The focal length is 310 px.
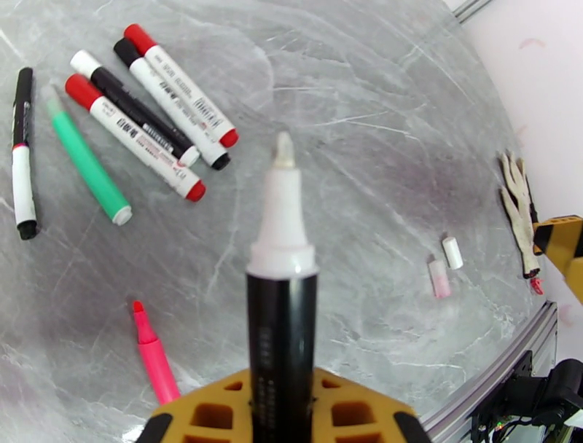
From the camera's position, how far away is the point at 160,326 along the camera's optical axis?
0.176 m

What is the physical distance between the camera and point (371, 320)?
0.774 ft

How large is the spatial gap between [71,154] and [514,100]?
0.764m

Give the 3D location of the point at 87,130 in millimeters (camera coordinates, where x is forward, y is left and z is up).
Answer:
(176, 143, 72)

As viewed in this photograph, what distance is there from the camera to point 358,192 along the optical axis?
0.831 ft

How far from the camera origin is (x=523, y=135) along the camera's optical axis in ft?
1.572

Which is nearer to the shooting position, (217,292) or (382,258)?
(217,292)

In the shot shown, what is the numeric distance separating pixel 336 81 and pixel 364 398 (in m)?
0.279

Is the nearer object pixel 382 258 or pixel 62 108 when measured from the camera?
pixel 62 108

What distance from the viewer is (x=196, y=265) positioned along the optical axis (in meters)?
0.192

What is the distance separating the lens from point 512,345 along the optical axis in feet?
1.080

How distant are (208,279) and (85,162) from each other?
0.114 meters

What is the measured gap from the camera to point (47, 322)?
14.4cm

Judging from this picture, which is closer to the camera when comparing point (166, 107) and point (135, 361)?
point (135, 361)

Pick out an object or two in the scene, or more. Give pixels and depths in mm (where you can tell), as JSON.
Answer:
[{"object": "green pen", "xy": [85, 157], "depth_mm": 162}, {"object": "red-capped white marker", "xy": [135, 137], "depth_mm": 175}, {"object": "white-capped black marker", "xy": [139, 109], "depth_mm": 181}, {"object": "thin black-and-white pen", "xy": [22, 154]}, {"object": "black-barrelled marker", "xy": [283, 292], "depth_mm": 54}, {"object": "pink uncapped pen", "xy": [154, 350], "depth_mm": 162}]

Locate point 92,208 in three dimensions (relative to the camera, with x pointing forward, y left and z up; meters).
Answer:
(0.171, 0.127, 0.014)

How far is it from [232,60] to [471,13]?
69.6 cm

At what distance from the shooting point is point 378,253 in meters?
0.250
